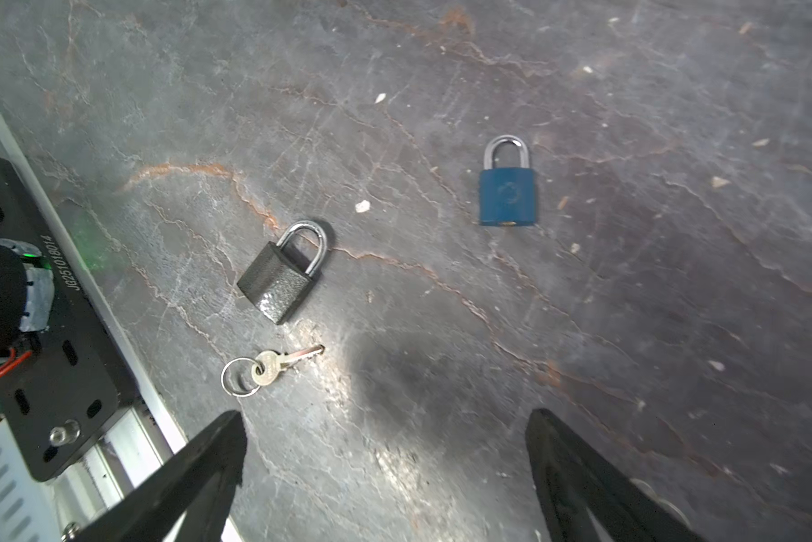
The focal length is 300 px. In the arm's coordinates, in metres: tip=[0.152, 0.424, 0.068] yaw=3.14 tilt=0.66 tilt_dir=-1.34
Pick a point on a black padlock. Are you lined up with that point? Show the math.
Black padlock: pixel (275, 285)
Spot straight below the gripper: (404, 390)
Error right in the image ≈ -0.064 m
Error up in the image ≈ 0.049 m
Image right, in the arm's axes = (cos(yaw), sin(yaw)) = (cos(3.14), sin(3.14)) = (-1.000, 0.002)
Image up, in the arm's axes = (-sin(yaw), cos(yaw)) = (-0.002, -1.000)
Move = error right × image right + error up × image up = -0.064 × (-1.000, 0.002) + 0.049 × (-0.002, -1.000) = (0.064, -0.049) m
New position = tip + move = (0.152, 0.424) + (0.064, -0.049) = (0.216, 0.375) m
Distance to move = √(0.064² + (-0.049)²) = 0.081 m
Lined up (within 0.02 m)? 0.081 ≥ 0.02, so no
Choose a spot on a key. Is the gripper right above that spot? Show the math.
Key: pixel (272, 362)
Spot straight below the gripper: (404, 390)
Error right in the image ≈ -0.070 m
Error up in the image ≈ 0.012 m
Image right, in the arm's axes = (cos(yaw), sin(yaw)) = (cos(3.14), sin(3.14)) = (-1.000, 0.002)
Image up, in the arm's axes = (-sin(yaw), cos(yaw)) = (-0.002, -1.000)
Move = error right × image right + error up × image up = -0.070 × (-1.000, 0.002) + 0.012 × (-0.002, -1.000) = (0.070, -0.012) m
New position = tip + move = (0.152, 0.424) + (0.070, -0.012) = (0.222, 0.412) m
Distance to move = √(0.070² + (-0.012)²) = 0.071 m
Lined up (within 0.02 m)? 0.071 ≥ 0.02, so no
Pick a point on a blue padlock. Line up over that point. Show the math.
Blue padlock: pixel (507, 185)
Spot straight below the gripper: (404, 390)
Error right in the image ≈ 0.052 m
Error up in the image ≈ 0.091 m
Image right, in the arm's axes = (cos(yaw), sin(yaw)) = (cos(3.14), sin(3.14)) = (-1.000, 0.002)
Image up, in the arm's axes = (-sin(yaw), cos(yaw)) = (-0.002, -1.000)
Move = error right × image right + error up × image up = 0.052 × (-1.000, 0.002) + 0.091 × (-0.002, -1.000) = (-0.052, -0.091) m
New position = tip + move = (0.152, 0.424) + (-0.052, -0.091) = (0.100, 0.333) m
Distance to move = √((-0.052)² + (-0.091)²) = 0.105 m
Lined up before the move (within 0.02 m)? 0.105 ≥ 0.02, so no
